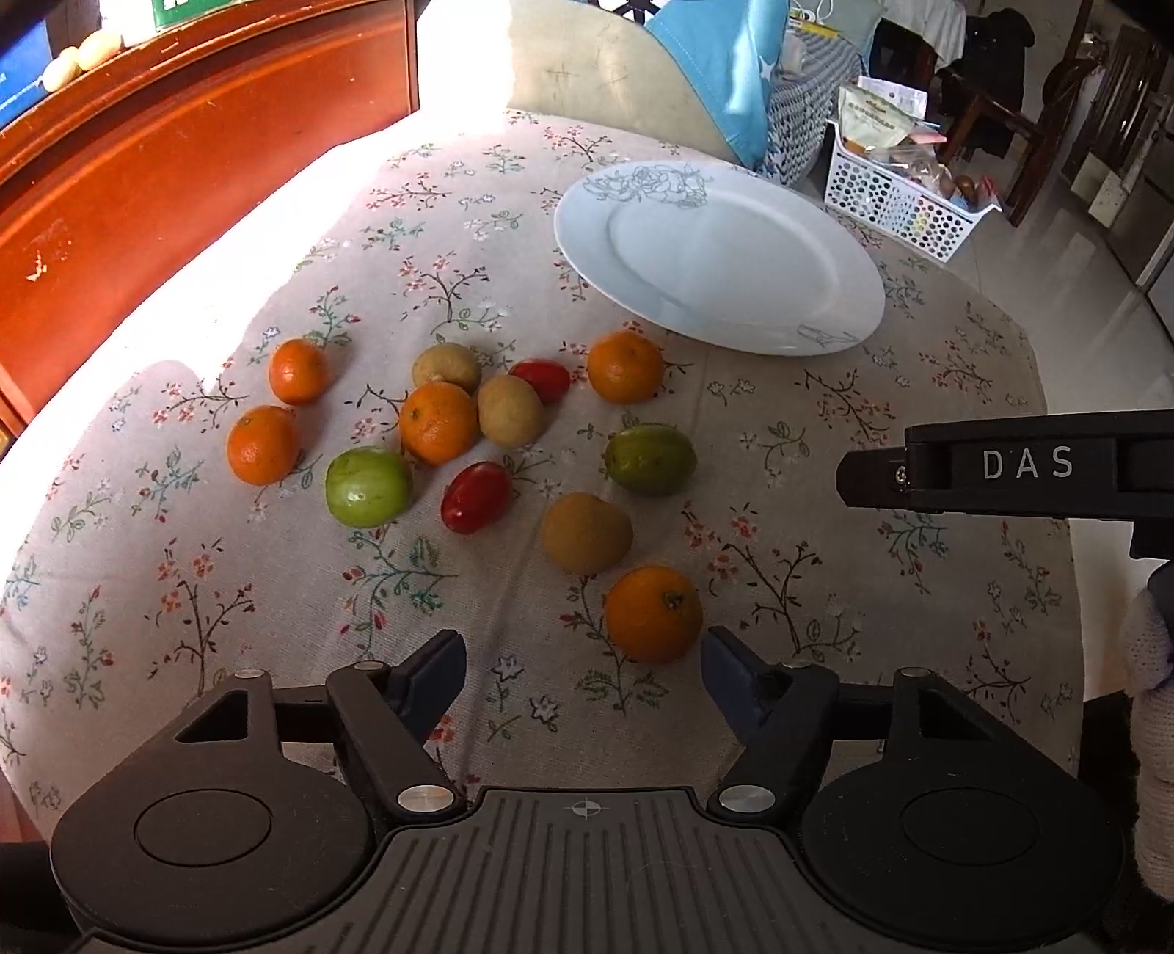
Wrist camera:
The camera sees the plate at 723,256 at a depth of 0.301 metres.
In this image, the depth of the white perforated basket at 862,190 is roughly 0.992 metres.
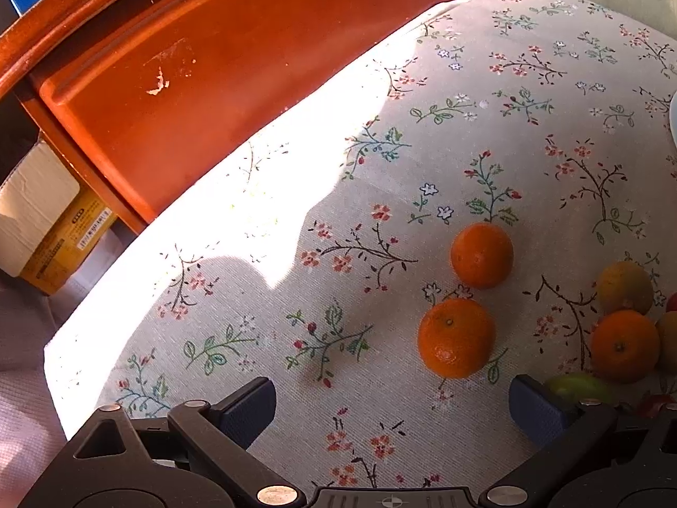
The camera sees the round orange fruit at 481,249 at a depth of 0.168 metres.
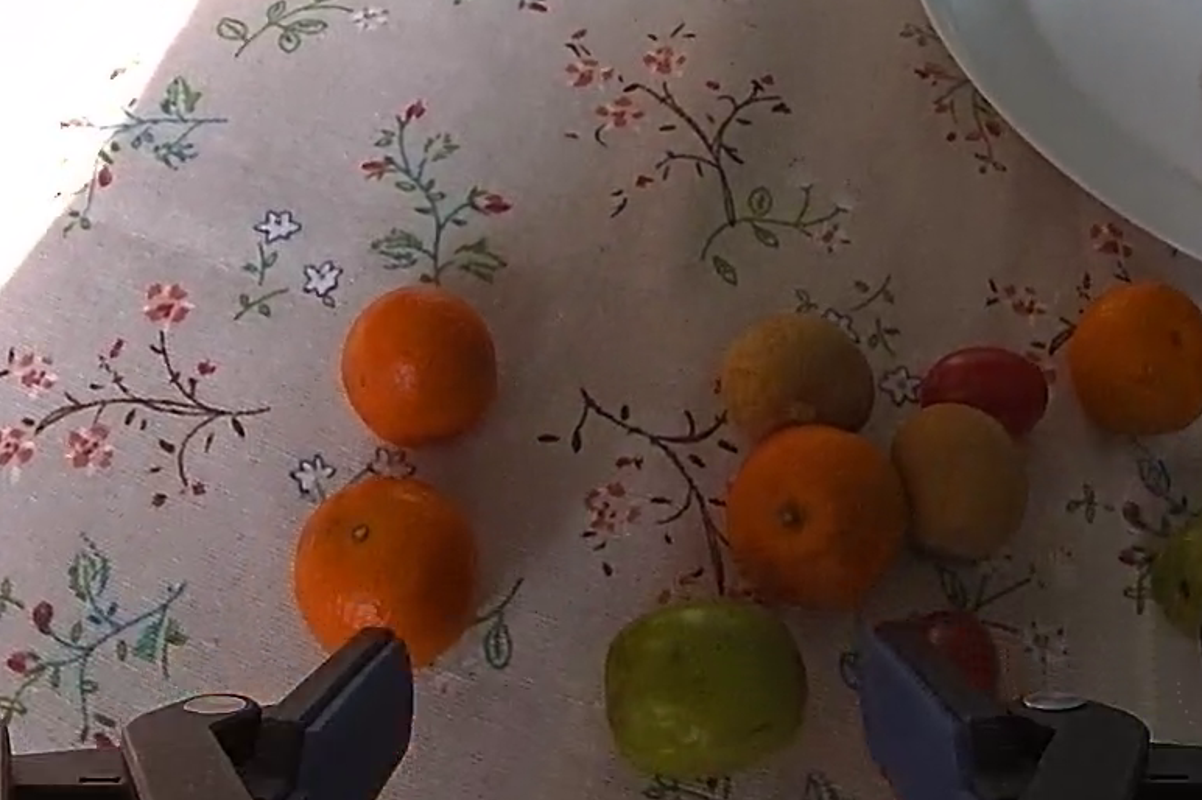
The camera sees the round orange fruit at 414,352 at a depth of 0.207 metres.
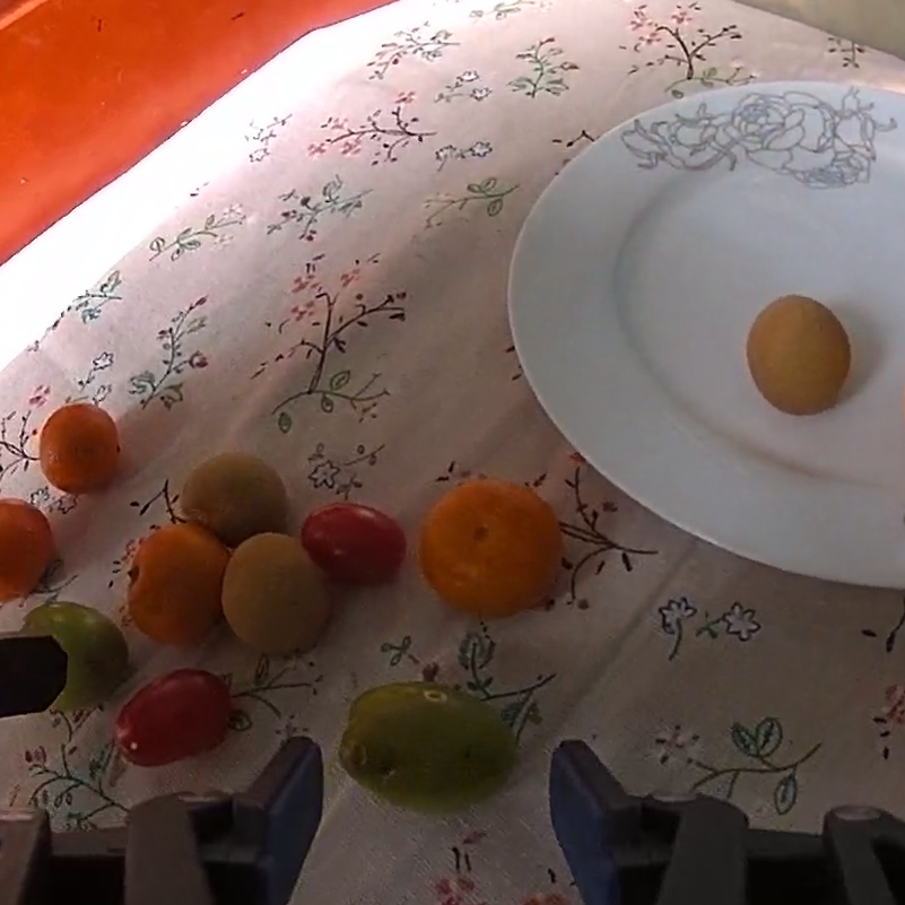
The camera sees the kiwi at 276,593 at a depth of 0.202 metres.
